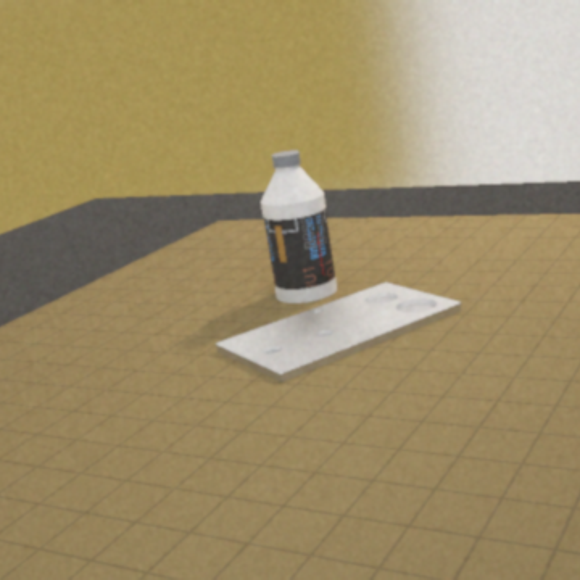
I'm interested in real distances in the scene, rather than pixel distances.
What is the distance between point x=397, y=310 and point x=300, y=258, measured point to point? About 13 centimetres
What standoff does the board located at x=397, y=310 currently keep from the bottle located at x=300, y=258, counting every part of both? About 4 centimetres
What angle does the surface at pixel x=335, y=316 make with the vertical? About 90 deg
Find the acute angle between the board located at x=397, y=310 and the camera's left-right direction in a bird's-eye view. About 33 deg
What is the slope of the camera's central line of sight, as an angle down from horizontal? About 17 deg
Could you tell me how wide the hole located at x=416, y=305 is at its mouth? About 4 centimetres
